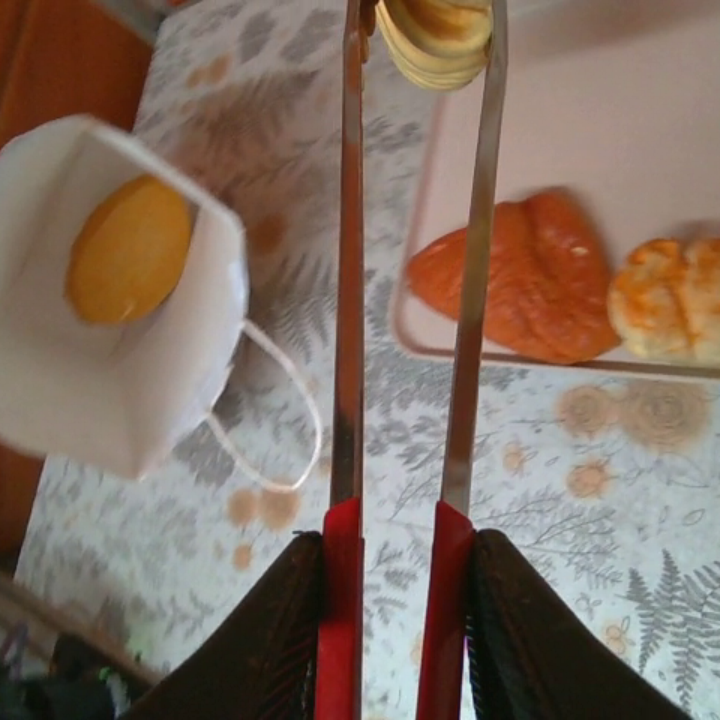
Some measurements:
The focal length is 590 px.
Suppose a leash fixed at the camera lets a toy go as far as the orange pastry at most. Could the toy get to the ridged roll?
yes
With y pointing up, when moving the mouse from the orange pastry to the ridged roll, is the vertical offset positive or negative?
positive
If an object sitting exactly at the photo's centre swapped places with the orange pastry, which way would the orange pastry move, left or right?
left
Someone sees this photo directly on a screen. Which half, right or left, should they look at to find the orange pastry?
right
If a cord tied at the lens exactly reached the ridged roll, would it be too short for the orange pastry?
yes
